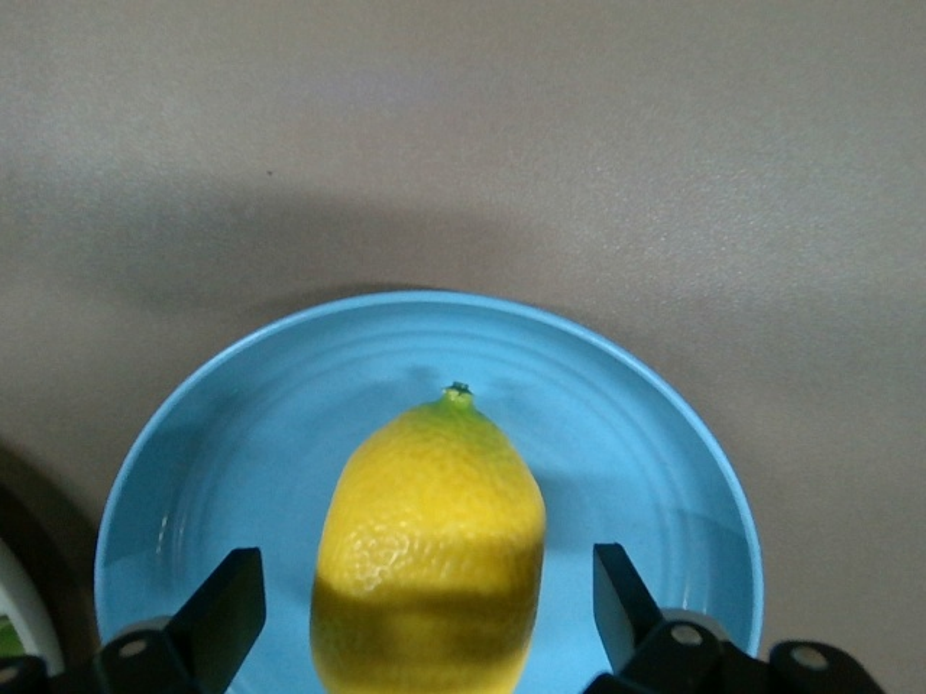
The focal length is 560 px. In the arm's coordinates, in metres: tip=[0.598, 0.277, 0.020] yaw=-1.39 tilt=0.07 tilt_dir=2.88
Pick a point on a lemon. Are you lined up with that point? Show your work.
Lemon: at (430, 541)
Going straight down, the gripper lands at: (429, 552)
Error right in the picture ≈ 0.005 m
Error up in the picture ≈ 0.026 m
Picture right, in the arm's axes = (cos(yaw), sin(yaw)) = (cos(-1.39), sin(-1.39)) = (0.180, -0.984)
Picture up, in the arm's axes = (-sin(yaw), cos(yaw)) = (0.984, 0.180)
Move = error right * picture right + error up * picture up = 0.005 * (0.180, -0.984) + 0.026 * (0.984, 0.180) = (0.026, 0.000) m
Target = tip + move = (0.598, 0.277) + (0.026, 0.000) = (0.624, 0.277) m
Distance to move = sqrt(0.026^2 + 0.000^2) = 0.026 m
Lined up (within 0.02 m)? 0.026 >= 0.02, so no
